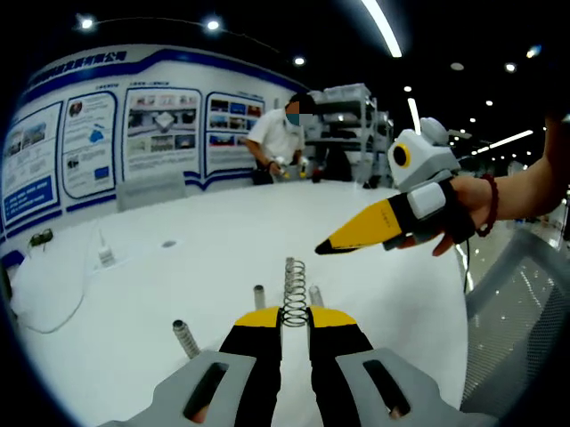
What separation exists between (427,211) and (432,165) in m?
0.061

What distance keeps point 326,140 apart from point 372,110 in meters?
0.993

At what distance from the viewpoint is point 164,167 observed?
1.696 m

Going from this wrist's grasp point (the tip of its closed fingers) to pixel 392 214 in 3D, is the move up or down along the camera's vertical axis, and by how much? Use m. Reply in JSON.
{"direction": "up", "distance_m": 0.061}

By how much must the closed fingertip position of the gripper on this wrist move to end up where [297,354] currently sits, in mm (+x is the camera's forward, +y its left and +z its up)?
(48, -6, -87)

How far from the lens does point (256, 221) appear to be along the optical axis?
0.590 metres

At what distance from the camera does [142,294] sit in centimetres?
22.0

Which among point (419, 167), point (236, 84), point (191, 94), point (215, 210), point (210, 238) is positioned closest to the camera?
point (419, 167)

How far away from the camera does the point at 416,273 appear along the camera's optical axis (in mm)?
297

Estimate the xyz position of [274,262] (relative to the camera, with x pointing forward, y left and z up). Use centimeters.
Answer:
(35.4, 2.8, -8.5)

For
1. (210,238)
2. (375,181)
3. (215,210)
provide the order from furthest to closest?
(375,181) → (215,210) → (210,238)

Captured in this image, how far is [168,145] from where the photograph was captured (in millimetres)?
1662

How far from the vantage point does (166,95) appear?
1.420 metres

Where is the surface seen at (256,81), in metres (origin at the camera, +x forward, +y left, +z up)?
(2.263, 0.484, 2.054)

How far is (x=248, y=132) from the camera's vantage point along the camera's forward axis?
2438 millimetres

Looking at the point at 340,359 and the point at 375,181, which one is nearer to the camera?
the point at 340,359

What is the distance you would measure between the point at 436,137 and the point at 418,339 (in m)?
0.239

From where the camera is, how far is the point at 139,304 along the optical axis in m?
0.196

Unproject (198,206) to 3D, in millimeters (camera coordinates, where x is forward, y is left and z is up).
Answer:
(762, 400, 50)

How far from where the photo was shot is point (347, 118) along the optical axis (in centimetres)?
345.2

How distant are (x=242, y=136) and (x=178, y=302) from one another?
254.9 centimetres

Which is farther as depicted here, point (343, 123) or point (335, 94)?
point (343, 123)

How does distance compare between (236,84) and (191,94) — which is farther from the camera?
(236,84)

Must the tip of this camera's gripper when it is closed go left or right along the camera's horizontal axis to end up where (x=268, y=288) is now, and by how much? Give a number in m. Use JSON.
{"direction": "left", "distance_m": 0.036}

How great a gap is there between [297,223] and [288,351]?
0.428 meters

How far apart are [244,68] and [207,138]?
122.7 cm

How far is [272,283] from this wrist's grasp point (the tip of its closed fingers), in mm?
184
